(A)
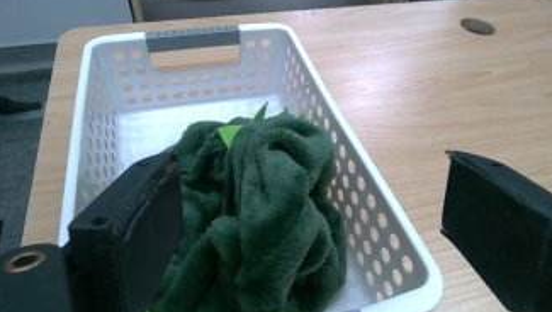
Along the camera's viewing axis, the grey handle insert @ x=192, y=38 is 0.312 metres out.
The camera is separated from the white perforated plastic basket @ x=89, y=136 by 0.237 metres.
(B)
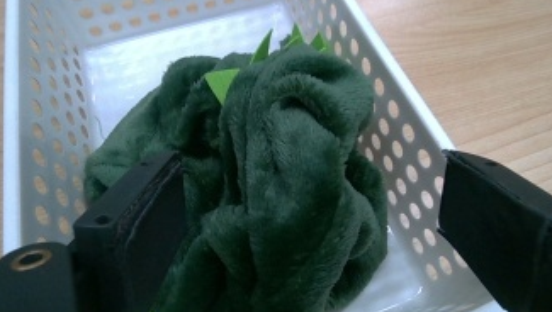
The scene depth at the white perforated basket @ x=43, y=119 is 0.176 metres.
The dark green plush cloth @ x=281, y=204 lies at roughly 0.121 metres from the camera.
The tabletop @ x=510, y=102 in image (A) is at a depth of 0.402 metres.
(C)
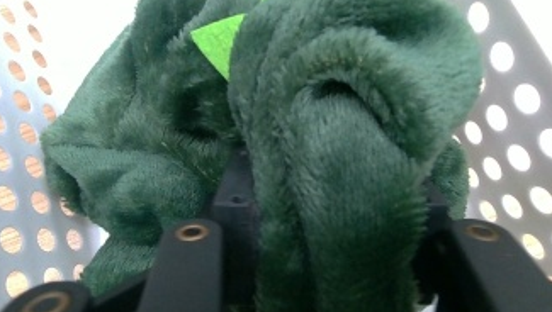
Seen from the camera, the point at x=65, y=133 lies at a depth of 0.131 metres.
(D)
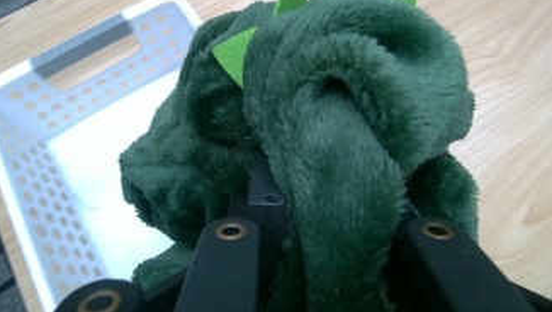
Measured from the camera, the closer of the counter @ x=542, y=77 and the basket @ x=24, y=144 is the basket.
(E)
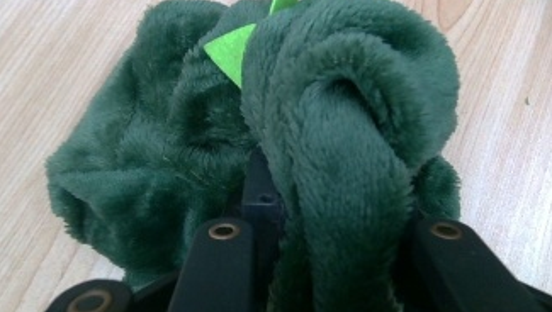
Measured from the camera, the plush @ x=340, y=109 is 0.070 metres away.
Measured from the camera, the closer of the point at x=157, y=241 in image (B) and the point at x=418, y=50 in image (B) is the point at x=157, y=241 in image (B).
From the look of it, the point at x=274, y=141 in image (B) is 0.127 metres from the camera.
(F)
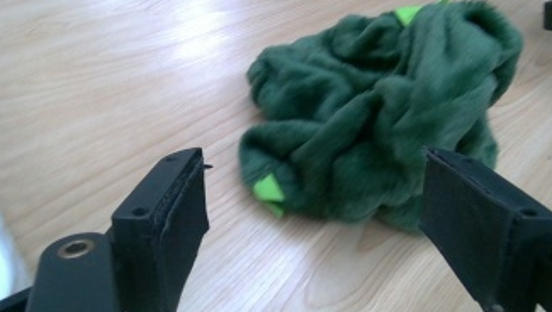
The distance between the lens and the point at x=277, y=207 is 0.209 metres.
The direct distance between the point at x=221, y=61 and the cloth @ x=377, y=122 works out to 0.156 metres.
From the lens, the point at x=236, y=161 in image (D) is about 0.110 metres away.
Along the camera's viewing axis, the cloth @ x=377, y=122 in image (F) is 0.175 metres out.
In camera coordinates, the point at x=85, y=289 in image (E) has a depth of 0.062 metres.
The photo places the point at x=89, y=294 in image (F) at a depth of 0.055 metres.
